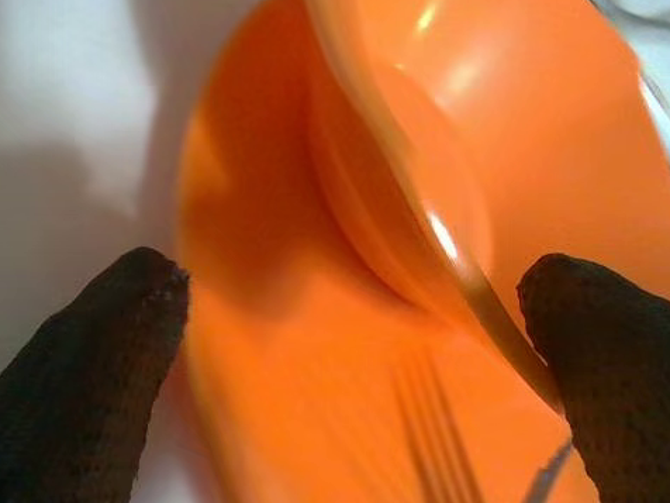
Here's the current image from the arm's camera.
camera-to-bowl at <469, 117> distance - 9.0 inches.
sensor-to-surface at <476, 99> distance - 8.9 inches.
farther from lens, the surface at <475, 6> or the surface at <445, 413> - The surface at <475, 6>.
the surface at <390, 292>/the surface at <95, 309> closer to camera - The surface at <95, 309>.
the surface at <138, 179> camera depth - 5.2 inches.
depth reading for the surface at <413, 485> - 5.9 inches.
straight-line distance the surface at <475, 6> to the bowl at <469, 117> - 1.6 inches.
